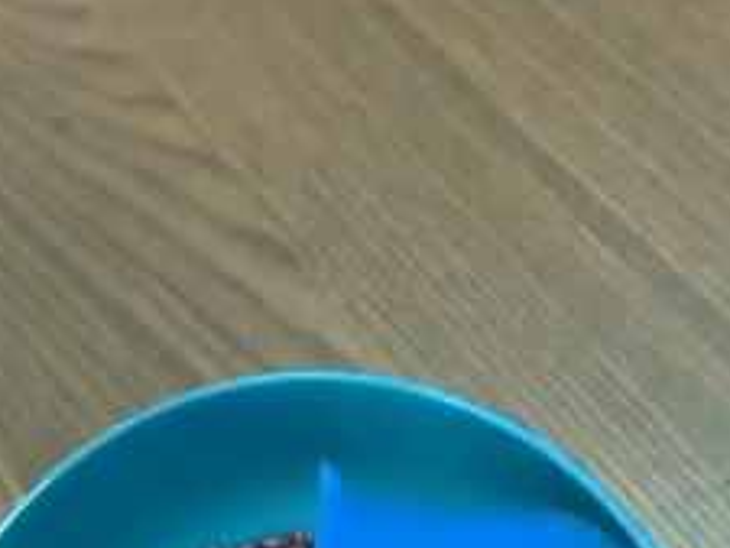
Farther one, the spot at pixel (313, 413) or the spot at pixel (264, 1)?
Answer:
The spot at pixel (264, 1)
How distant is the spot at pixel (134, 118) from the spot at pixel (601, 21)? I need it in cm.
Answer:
18 cm
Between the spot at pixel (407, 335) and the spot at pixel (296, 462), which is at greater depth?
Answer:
The spot at pixel (407, 335)
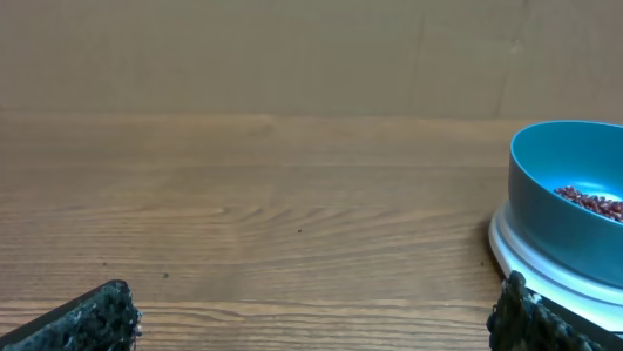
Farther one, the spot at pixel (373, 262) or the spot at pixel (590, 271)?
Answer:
The spot at pixel (373, 262)
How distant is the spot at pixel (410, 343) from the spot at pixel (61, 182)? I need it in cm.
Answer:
42 cm
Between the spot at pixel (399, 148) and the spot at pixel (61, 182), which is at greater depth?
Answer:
The spot at pixel (399, 148)
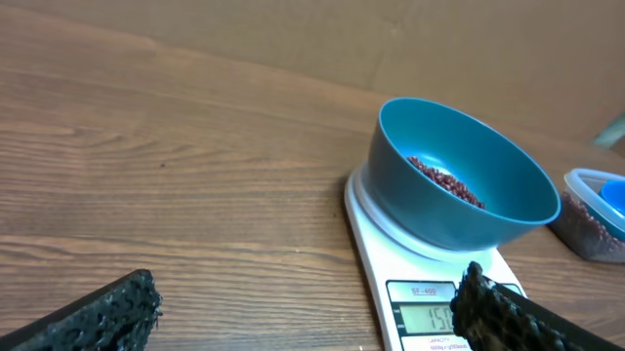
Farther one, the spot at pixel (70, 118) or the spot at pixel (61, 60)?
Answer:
The spot at pixel (61, 60)
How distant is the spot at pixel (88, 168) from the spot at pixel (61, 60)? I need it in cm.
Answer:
20 cm
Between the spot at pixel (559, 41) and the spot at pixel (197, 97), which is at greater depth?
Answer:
The spot at pixel (559, 41)
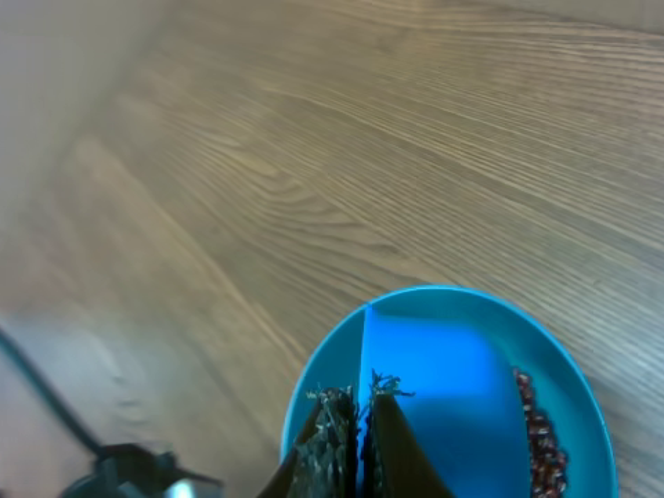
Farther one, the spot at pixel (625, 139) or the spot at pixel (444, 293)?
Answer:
The spot at pixel (625, 139)
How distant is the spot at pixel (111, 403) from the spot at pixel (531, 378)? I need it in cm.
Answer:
46 cm
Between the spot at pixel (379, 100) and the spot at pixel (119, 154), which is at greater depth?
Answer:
The spot at pixel (119, 154)
